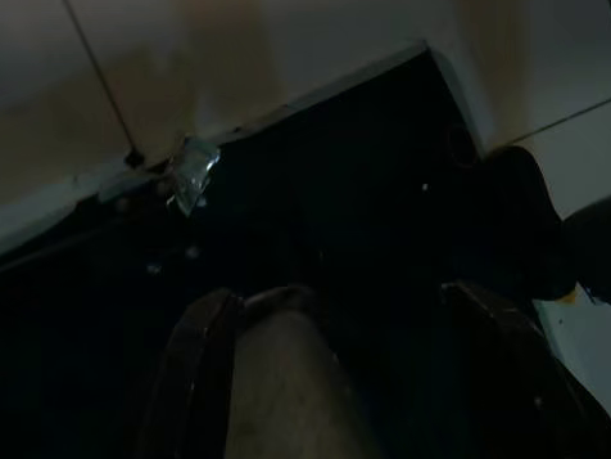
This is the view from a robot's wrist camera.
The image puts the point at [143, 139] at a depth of 47.3 centimeters.
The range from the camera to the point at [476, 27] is 50.0 centimeters.
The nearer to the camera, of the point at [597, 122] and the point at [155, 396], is the point at [155, 396].
